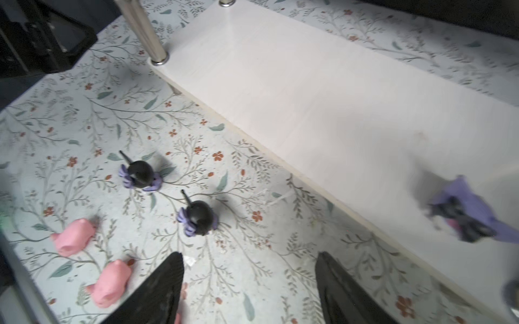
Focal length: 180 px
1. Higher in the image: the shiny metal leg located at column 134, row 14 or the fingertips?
In the image, the shiny metal leg located at column 134, row 14 appears higher than the fingertips.
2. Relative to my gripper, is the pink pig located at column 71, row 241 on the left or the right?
Left.
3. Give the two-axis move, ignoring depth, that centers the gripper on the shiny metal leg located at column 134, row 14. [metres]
Shift it 0.141 metres to the left and 0.136 metres up.
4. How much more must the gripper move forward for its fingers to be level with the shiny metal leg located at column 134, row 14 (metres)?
Something like 0.219 metres.
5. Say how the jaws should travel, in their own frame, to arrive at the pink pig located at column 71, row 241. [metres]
Using the gripper's own axes, the move from the fingertips to the pink pig located at column 71, row 241 is 0.230 metres to the left, 0.110 metres down and 0.106 metres forward.
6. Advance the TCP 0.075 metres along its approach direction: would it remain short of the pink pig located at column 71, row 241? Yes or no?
yes
